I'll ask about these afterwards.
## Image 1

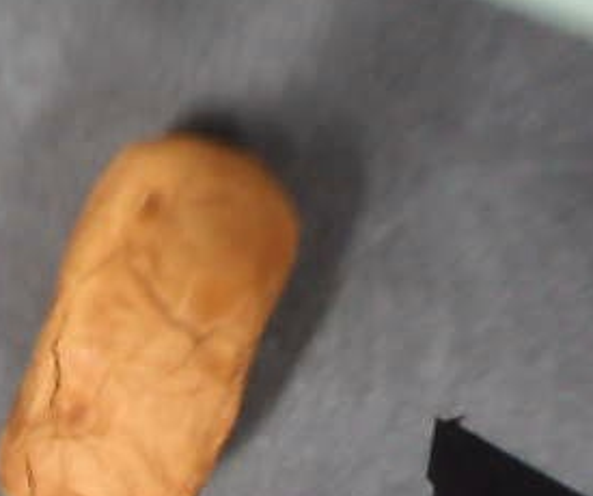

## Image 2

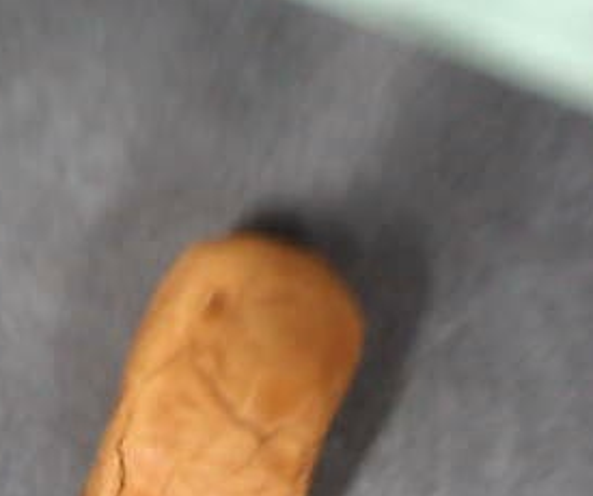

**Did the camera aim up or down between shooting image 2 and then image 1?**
down

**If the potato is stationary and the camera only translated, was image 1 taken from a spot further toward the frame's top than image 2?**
no

